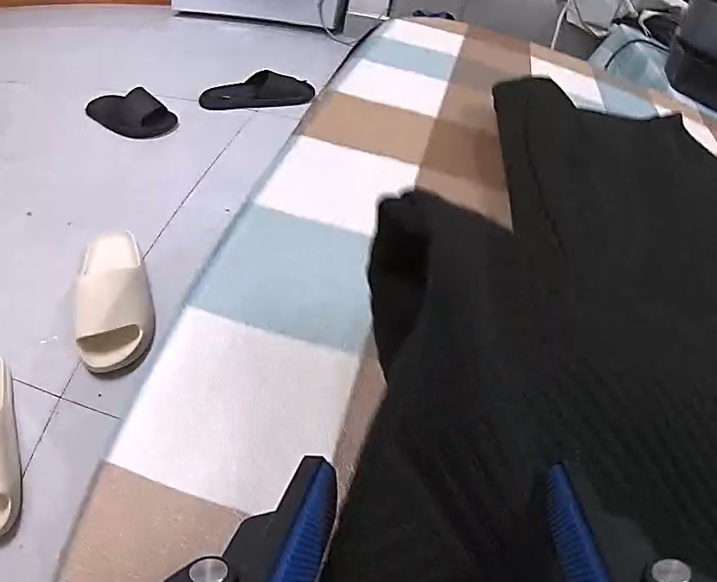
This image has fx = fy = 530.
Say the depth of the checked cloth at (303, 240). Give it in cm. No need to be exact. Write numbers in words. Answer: twenty-four centimetres
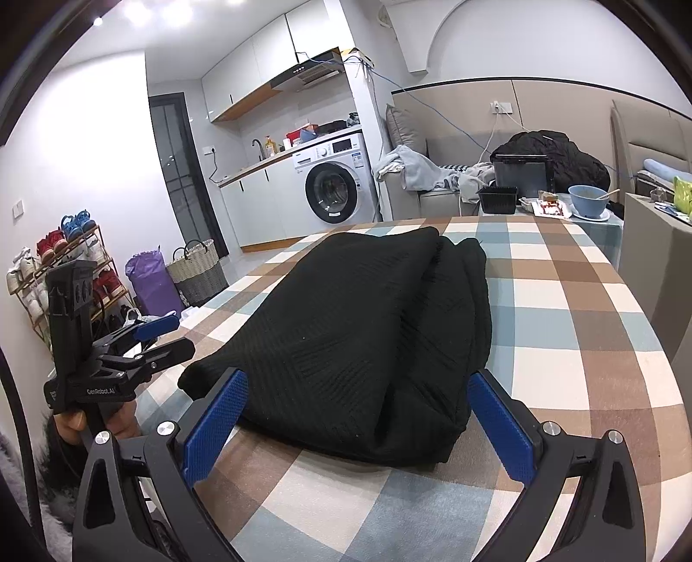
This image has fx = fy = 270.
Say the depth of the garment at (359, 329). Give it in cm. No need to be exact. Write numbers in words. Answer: twenty-one centimetres
